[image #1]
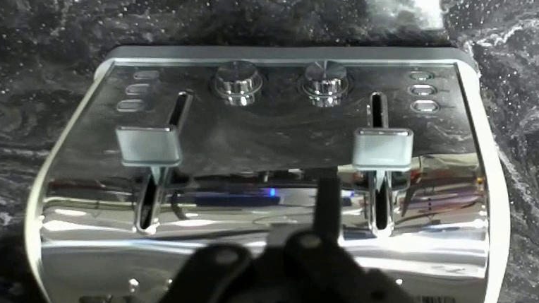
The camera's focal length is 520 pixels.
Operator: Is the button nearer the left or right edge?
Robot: right
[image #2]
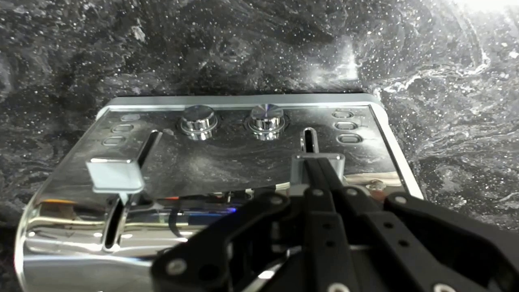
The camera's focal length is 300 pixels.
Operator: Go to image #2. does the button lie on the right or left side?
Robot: left
